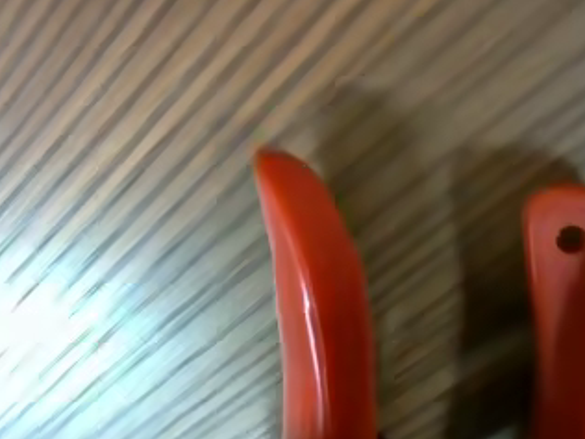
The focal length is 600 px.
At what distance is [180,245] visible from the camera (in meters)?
0.089

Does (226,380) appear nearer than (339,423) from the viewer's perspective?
No

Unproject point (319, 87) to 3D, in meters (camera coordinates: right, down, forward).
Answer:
(0.004, -0.017, 0.078)

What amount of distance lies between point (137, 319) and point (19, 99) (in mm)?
36

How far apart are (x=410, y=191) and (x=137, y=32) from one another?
0.041 m

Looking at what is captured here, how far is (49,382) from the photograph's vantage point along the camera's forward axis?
3.95 inches

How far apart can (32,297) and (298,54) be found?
0.185 ft

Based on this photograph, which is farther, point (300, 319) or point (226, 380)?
point (226, 380)

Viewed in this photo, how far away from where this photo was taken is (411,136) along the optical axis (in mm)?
77

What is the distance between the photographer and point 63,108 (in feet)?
0.285

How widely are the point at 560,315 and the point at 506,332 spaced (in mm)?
12

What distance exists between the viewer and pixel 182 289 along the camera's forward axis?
90 mm

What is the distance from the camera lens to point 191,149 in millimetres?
84

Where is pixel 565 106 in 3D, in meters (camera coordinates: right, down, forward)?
(0.034, -0.014, 0.073)

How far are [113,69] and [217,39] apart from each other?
0.015 metres

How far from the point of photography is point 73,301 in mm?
95

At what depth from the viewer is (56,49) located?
8.5cm

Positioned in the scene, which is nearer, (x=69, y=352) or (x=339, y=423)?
(x=339, y=423)

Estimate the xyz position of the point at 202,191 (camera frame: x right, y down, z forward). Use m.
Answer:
(-0.012, -0.004, 0.086)

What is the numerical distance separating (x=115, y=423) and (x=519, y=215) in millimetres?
72

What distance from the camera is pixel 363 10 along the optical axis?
75mm
